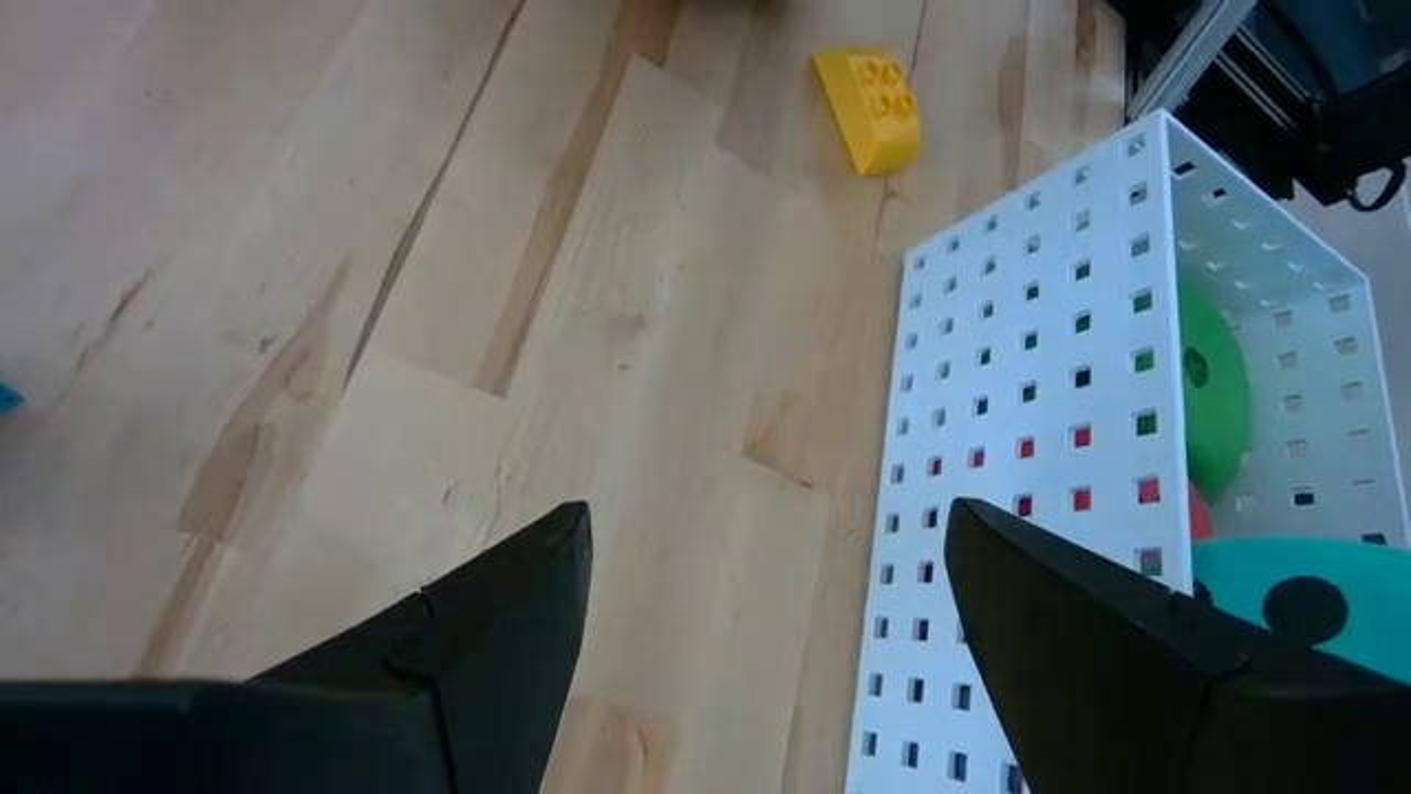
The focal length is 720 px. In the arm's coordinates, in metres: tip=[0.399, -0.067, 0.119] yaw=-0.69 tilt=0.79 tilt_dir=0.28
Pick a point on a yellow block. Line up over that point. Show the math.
Yellow block: at (867, 111)
Spot straight below the gripper: (534, 567)
Error right in the picture ≈ 0.131 m
Error up in the picture ≈ 0.203 m
Picture right, in the arm's axes = (cos(yaw), sin(yaw)) = (cos(-0.69), sin(-0.69)) = (0.771, -0.637)
Picture up, in the arm's axes = (-sin(yaw), cos(yaw)) = (0.637, 0.771)
Move = error right × picture right + error up × picture up = 0.131 × (0.771, -0.637) + 0.203 × (0.637, 0.771) = (0.230, 0.073) m
Goal = tip + move = (0.399, -0.067) + (0.230, 0.073) = (0.629, 0.006) m
Length of the move = √(0.230² + 0.073²) = 0.241 m
Lined up before moving (within 0.02 m)? 0.241 ≥ 0.02, so no
